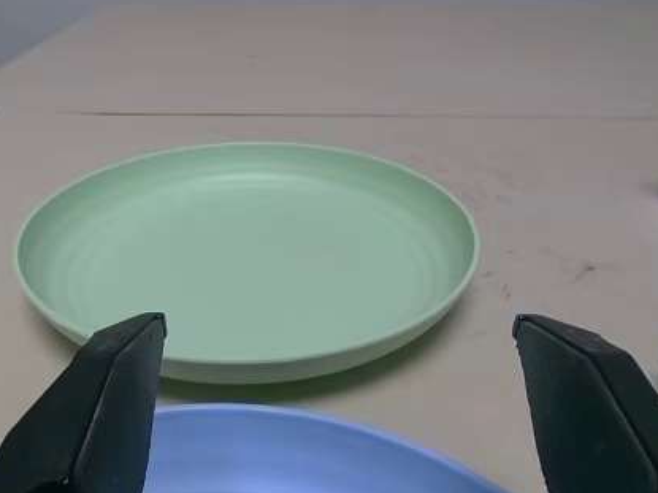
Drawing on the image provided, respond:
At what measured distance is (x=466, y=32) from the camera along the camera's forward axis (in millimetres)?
780

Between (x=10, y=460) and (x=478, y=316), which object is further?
(x=478, y=316)

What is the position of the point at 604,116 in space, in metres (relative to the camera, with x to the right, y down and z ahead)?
(0.210, -0.098, 0.495)

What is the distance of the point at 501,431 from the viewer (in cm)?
19.8

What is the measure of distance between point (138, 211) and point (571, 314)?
0.208 meters

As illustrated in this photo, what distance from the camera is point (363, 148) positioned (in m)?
0.427

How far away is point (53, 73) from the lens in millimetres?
593

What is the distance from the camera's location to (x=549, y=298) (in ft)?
0.878

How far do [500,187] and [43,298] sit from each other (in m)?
0.256

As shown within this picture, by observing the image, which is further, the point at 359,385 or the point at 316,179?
the point at 316,179

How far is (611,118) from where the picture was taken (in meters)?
0.492

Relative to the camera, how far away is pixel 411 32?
0.780 meters

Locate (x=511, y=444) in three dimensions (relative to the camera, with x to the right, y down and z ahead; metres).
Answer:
(0.057, 0.062, 0.193)

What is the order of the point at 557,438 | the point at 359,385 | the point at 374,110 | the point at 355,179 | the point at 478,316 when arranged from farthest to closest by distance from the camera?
the point at 374,110 → the point at 355,179 → the point at 478,316 → the point at 359,385 → the point at 557,438

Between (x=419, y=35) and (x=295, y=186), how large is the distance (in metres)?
0.488

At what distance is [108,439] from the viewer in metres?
0.085

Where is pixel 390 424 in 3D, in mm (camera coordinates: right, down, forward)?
(20, 57, 199)

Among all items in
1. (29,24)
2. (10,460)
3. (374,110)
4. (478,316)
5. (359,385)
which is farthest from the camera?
(29,24)

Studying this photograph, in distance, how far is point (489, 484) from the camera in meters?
0.146

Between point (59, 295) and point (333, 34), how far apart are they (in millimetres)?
606

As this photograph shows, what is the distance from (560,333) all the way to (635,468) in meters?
0.030

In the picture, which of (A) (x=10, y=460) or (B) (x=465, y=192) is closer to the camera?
(A) (x=10, y=460)

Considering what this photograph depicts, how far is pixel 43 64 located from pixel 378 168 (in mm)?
460
